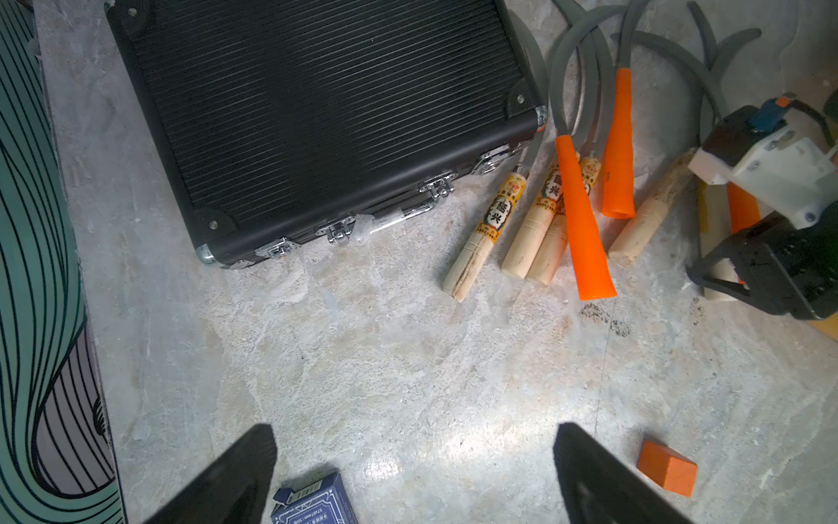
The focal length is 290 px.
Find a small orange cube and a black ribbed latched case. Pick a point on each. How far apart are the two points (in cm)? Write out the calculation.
Small orange cube: at (673, 472), depth ~ 26.9 cm
Black ribbed latched case: at (312, 106), depth ~ 22.7 cm
Difference across the image ~ 43.1 cm
Depth difference = 26.9 - 22.7 = 4.2 cm
Total distance = sqrt(difference across the image**2 + depth difference**2) = sqrt(43.1**2 + 4.2**2) = 43.3 cm
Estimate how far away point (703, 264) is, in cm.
27.8
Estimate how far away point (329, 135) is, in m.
0.227
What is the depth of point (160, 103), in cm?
22.0
